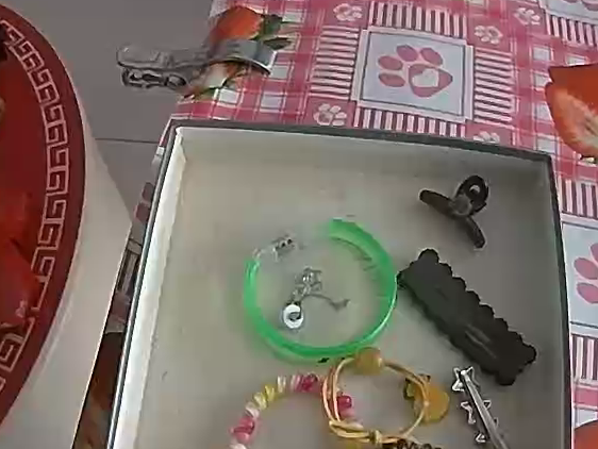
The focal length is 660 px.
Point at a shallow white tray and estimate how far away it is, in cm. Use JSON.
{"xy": [196, 189], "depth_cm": 36.5}
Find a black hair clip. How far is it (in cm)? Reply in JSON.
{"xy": [467, 317], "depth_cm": 31.9}
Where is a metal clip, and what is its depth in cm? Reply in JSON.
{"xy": [185, 62], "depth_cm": 41.5}
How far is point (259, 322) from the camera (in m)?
0.320
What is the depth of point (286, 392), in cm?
31.5
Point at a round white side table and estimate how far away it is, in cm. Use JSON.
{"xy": [57, 189], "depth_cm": 61.3}
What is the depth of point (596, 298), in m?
0.325
